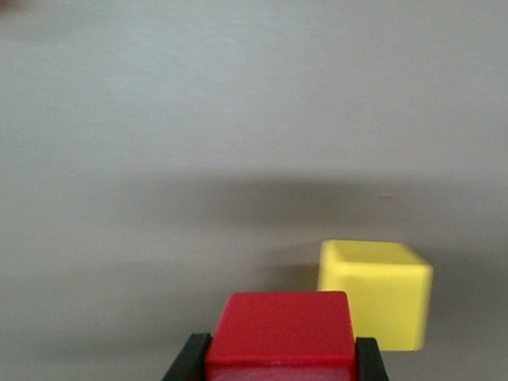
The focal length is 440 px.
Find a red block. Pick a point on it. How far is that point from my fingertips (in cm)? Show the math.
Where the fingertips would meet: at (282, 359), depth ~ 16.4 cm
Red block: at (279, 358), depth ~ 13.6 cm
Ahead = object depth - fingertip depth = 13.6 - 16.4 = -2.8 cm
Right of the fingertips ~ 0.1 cm
Down from the fingertips ~ -1.1 cm
Total distance = sqrt(ahead**2 + right**2 + down**2) = sqrt((-2.8)**2 + 0.1**2 + (-1.1)**2) = 3.0 cm
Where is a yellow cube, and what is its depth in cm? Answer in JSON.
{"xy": [386, 279], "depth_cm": 22.1}
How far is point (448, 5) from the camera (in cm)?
25.4
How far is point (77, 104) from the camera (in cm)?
24.0
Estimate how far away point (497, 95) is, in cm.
26.7
